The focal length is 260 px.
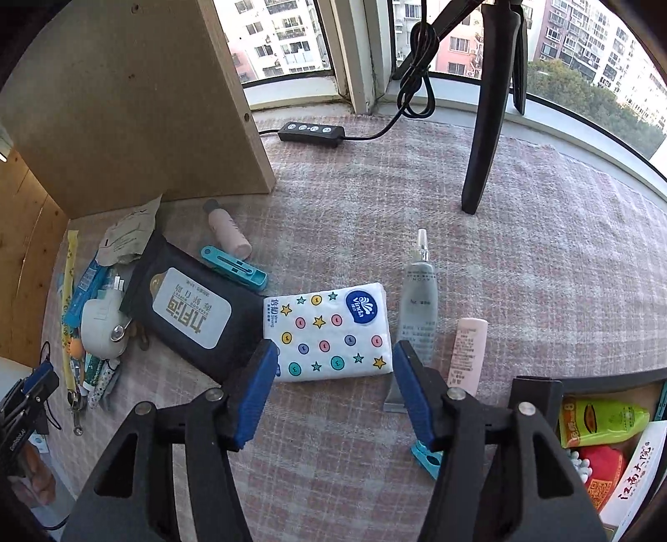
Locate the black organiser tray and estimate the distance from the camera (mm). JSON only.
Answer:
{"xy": [538, 388], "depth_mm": 102}

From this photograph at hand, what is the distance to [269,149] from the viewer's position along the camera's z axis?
23.3 centimetres

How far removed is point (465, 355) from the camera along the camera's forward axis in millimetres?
134

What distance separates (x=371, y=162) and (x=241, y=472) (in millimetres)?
278

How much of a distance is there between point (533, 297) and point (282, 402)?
0.198 metres

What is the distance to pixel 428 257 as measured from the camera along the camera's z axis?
17.3 centimetres

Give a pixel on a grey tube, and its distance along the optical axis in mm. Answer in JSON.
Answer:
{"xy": [419, 317], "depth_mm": 153}

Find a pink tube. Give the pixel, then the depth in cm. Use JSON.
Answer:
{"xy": [469, 350], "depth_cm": 13.3}

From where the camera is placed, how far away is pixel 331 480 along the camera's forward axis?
137 millimetres

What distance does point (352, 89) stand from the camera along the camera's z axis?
19.8 cm

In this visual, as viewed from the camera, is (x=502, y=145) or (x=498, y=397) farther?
(x=502, y=145)

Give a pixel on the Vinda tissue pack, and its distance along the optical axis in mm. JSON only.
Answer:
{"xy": [329, 334], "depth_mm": 141}

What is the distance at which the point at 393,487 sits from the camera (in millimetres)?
128

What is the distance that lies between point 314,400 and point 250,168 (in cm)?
18.2

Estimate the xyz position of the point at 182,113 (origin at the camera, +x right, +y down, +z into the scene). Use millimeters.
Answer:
(-115, -124, 139)

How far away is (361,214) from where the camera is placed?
0.192 meters

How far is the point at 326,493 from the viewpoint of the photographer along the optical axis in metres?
0.134

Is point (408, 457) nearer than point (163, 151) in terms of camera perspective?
Yes

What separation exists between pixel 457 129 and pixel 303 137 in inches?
6.08

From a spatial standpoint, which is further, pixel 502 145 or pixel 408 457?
pixel 502 145

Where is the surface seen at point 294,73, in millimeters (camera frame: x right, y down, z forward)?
(-48, -244, 232)
